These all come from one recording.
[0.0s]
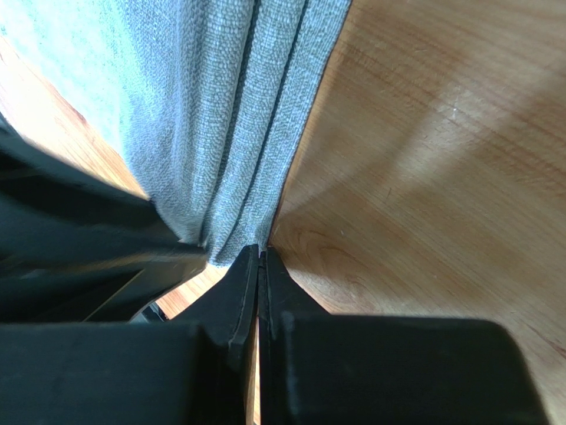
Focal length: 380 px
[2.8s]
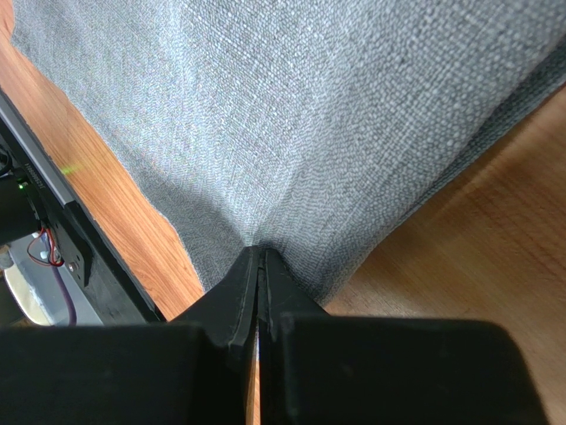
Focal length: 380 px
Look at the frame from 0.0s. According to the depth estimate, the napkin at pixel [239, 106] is 12 cm from the camera.
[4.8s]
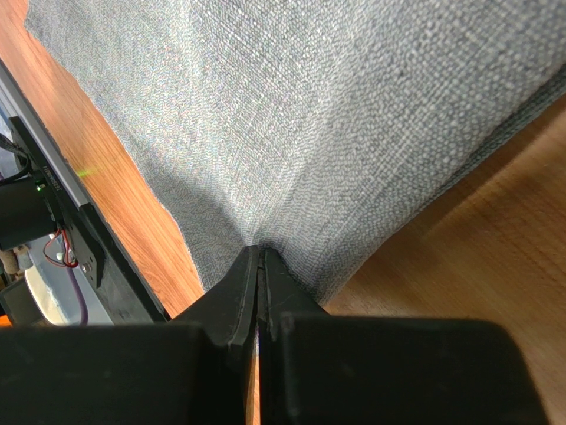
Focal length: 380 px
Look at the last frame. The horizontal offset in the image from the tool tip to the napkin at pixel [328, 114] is 2 cm to the right.
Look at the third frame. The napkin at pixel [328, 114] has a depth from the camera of 10 cm.
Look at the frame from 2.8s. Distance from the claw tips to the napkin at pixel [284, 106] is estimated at 6 cm.
